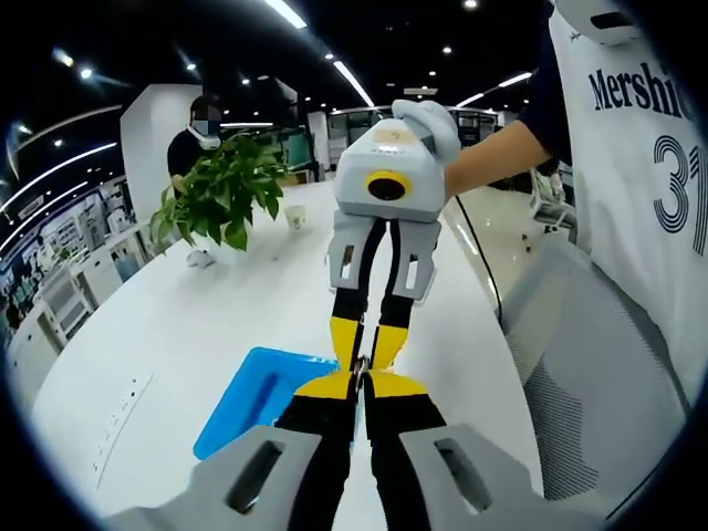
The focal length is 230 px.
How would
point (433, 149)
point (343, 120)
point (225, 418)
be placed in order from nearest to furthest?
point (433, 149) < point (225, 418) < point (343, 120)

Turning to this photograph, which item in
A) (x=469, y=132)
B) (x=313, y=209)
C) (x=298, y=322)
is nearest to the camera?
(x=298, y=322)

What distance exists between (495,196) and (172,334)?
5.03 m

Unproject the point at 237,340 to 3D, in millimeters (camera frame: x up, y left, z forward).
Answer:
(-125, 208, 349)

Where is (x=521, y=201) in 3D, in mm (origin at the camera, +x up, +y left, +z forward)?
(1268, -3159, 3614)

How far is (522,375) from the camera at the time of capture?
25.7 cm

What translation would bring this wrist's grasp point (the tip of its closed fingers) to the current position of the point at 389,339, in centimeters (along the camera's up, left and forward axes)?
(0.9, -1.8, 4.1)

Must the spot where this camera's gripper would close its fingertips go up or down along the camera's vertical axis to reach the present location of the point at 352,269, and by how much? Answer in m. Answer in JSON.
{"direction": "up", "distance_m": 0.057}

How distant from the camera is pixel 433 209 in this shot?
151 millimetres

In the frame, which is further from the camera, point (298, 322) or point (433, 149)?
point (298, 322)

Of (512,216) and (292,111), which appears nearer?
(292,111)

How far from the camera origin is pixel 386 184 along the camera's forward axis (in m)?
0.13

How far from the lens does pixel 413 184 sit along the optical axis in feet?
0.43

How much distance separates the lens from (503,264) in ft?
6.20

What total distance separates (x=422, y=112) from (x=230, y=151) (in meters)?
0.55

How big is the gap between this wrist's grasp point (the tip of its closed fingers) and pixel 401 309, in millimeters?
60

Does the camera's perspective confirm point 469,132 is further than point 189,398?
Yes

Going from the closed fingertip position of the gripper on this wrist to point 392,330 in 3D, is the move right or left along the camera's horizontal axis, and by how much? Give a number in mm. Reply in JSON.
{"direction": "right", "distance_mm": 20}

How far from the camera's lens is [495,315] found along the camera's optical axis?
34.3 cm

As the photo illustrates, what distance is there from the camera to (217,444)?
0.16 metres

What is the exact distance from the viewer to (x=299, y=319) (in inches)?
15.36

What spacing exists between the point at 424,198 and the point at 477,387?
243 millimetres

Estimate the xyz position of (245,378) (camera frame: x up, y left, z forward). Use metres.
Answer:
(-0.136, 0.138, 0.237)

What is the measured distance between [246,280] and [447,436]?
556mm

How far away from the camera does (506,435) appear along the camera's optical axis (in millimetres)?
171

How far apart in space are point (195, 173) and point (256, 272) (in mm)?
318

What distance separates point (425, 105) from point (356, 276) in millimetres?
131
